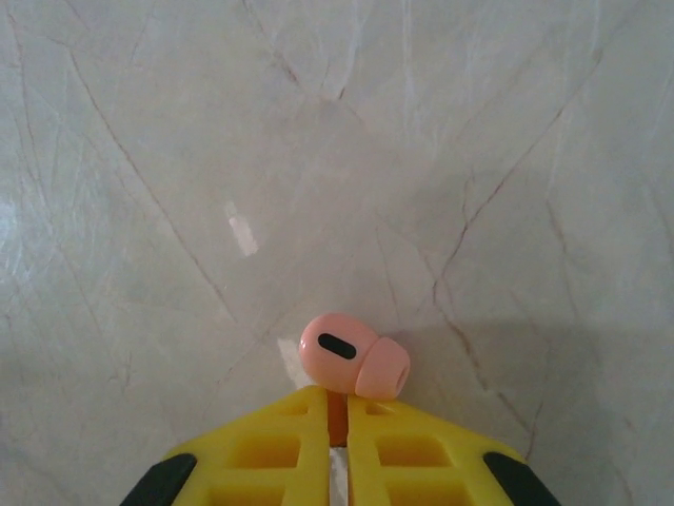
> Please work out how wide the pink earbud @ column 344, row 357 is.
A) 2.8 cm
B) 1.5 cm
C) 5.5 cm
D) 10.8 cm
B
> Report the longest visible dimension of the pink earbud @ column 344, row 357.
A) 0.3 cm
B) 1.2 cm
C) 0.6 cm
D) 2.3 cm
D
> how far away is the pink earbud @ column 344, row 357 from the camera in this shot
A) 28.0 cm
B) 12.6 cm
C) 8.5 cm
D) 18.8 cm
C
